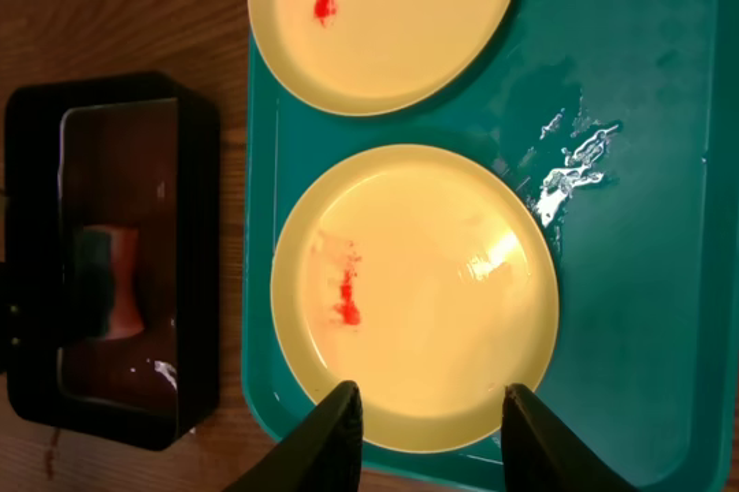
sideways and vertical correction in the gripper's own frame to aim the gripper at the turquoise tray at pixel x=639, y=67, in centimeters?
11.4 cm to the right, 5.9 cm up

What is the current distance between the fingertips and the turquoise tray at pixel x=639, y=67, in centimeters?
Approx. 22.8 cm

